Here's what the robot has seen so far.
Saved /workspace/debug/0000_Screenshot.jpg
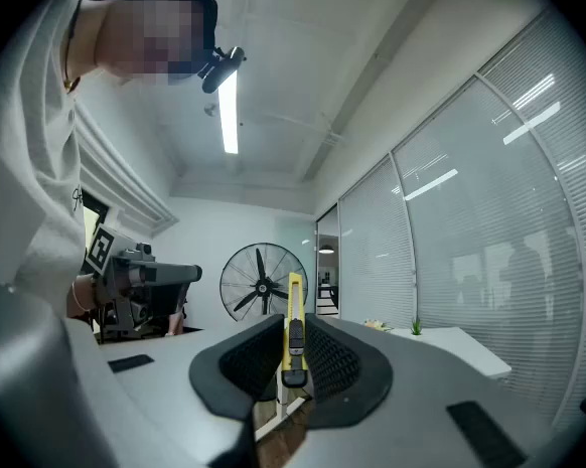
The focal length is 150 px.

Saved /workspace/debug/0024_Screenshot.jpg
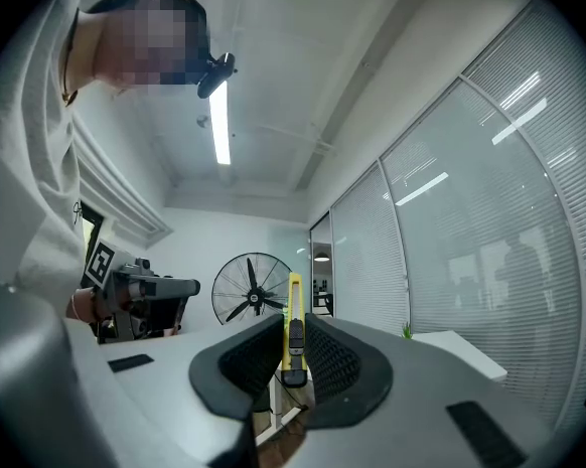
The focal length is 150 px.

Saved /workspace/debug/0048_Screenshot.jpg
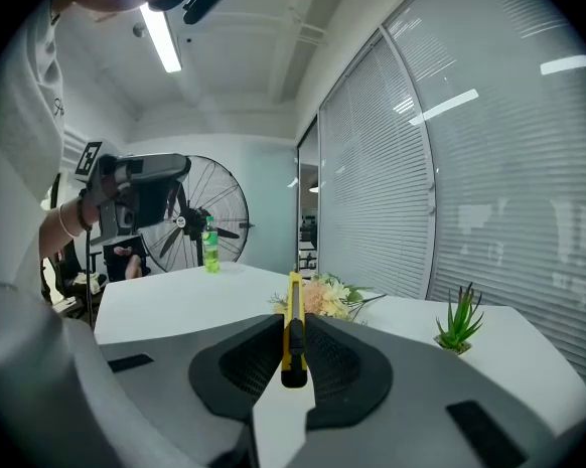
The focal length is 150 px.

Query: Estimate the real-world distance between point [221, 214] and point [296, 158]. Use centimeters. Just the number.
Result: 200
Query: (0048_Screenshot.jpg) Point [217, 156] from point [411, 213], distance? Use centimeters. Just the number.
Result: 255
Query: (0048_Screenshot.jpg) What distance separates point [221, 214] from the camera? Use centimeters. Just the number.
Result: 85
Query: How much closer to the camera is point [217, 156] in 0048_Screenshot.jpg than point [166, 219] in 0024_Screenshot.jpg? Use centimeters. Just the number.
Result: 47
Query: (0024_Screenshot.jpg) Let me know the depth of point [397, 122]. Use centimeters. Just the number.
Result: 114
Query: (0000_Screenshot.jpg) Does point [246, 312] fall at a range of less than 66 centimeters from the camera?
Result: no
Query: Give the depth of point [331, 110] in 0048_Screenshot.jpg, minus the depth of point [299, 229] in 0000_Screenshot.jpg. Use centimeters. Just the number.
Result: -183
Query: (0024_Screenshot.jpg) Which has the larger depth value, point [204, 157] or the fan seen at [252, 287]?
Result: point [204, 157]
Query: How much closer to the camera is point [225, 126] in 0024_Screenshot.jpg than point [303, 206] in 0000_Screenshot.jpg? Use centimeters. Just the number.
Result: 175
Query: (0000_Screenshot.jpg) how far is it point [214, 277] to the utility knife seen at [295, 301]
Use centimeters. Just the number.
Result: 279
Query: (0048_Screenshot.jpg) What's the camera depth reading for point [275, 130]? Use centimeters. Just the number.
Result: 231
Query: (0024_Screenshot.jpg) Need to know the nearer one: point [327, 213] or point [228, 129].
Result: point [228, 129]
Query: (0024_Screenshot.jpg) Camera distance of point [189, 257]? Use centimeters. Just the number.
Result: 247
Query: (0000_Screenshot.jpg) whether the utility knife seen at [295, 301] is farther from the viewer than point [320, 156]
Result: no
